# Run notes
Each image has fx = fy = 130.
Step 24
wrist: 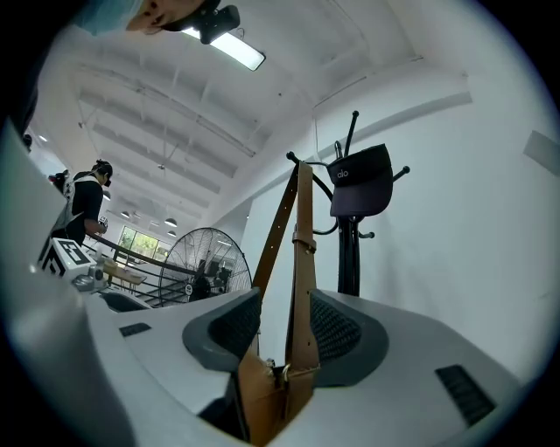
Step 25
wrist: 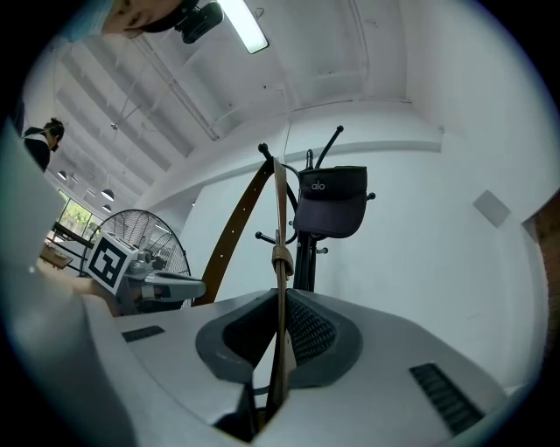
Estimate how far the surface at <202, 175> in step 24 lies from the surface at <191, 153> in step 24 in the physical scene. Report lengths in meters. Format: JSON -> {"value_m": 0.85}
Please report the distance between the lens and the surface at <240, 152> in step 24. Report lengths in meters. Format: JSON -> {"value_m": 2.62}
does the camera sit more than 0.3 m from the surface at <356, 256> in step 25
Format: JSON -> {"value": true}
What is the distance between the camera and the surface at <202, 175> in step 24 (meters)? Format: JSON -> {"value_m": 3.35}
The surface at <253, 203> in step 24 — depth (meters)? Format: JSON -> {"value_m": 1.71}
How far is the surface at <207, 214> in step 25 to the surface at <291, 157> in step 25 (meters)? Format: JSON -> {"value_m": 0.86}
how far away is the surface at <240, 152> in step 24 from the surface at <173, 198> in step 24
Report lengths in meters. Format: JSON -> {"value_m": 3.21}
